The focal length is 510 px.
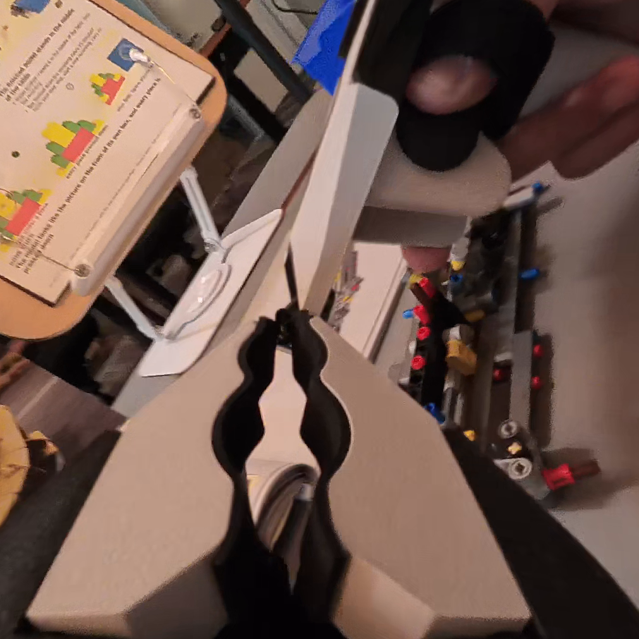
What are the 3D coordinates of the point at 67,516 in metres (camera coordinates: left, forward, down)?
(0.039, 0.072, 0.031)

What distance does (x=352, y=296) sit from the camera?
13.98 inches

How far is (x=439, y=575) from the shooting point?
6.7 cm

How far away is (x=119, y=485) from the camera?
7.9cm

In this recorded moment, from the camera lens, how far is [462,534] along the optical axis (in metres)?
0.074

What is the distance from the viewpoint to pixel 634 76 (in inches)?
6.91

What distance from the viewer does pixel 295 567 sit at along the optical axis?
0.231 metres

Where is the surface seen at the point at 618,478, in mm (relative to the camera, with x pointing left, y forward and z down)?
(-96, 166, 53)

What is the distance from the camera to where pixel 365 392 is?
4.16 inches

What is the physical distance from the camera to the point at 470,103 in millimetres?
158

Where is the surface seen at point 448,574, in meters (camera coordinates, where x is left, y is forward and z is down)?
(-0.018, 0.067, 0.036)

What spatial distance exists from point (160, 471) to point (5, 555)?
0.025 meters

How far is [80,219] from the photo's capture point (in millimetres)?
455
